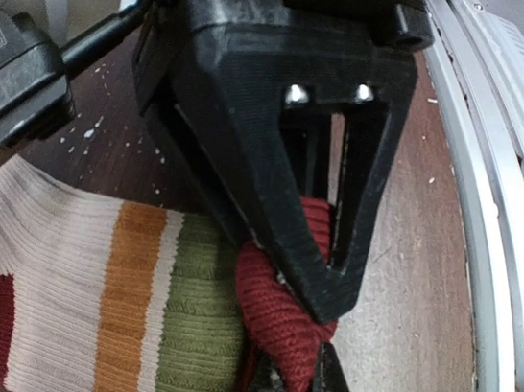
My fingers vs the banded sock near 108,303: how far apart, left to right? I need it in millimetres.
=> left 67 mm
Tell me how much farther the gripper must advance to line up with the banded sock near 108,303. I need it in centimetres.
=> about 0.7 cm
